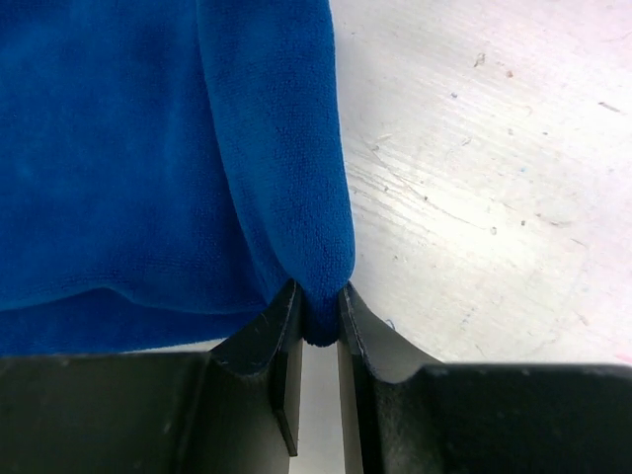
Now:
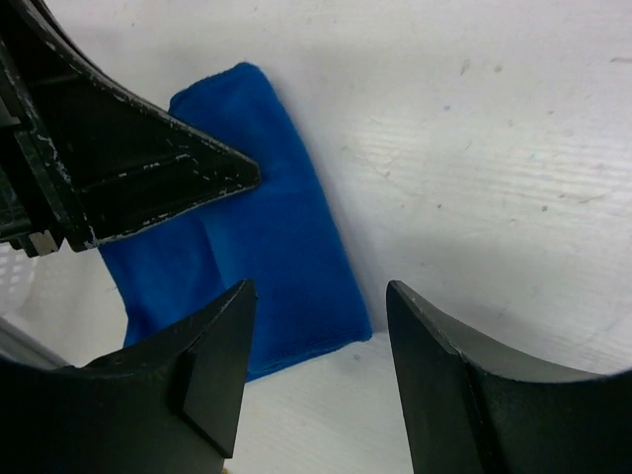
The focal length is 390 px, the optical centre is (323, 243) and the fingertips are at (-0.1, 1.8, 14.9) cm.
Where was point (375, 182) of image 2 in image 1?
[360, 153]
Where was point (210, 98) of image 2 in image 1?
out of view
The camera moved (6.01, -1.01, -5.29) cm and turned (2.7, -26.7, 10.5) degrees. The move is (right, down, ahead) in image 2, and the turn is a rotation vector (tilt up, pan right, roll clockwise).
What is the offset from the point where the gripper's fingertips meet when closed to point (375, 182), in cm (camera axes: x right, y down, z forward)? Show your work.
Match in image 1: (360, 153)
Lens distortion: small
Corrected for the turn = (360, 153) rotated by (-2.7, 26.7, -10.5) degrees = (545, 135)
Disparity in x = 545 - 375 = 170 px
Pixels from centre = 545 - 323 = 222 px
Depth = (focal length * move right - pixels from centre * move ahead) / disparity = (390 * 6.01 - 222 * (-5.29)) / 170 = (2343.9 - (-1174.38)) / 170 = 3518.28 / 170 = 20.7 cm
Right of the camera = (x - centre x) * depth / focal length = (375 - 323) * 20.7 / 390 = 2.8 cm
Down from the camera = (y - centre y) * depth / focal length = (182 - 243) * 20.7 / 390 = -3.2 cm
Offset = (right, down, depth) - fingertips = (2.8, -3.2, 20.7) - (-0.1, 1.8, 14.9) = (2.9, -5.0, 5.8) cm
Is that point where the fingertips would close? no
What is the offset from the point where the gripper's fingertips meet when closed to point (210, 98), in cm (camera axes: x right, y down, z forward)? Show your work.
Match in image 1: out of view, so can't triangulate
Depth ~ 20.1 cm
Right of the camera = (x - centre x) * depth / focal length = (210 - 323) * 20.1 / 390 = -5.8 cm
Down from the camera = (y - centre y) * depth / focal length = (98 - 243) * 20.1 / 390 = -7.5 cm
Offset = (right, down, depth) - fingertips = (-5.8, -7.5, 20.1) - (-0.1, 1.8, 14.9) = (-5.7, -9.3, 5.2) cm
Is that point where the fingertips would close? no
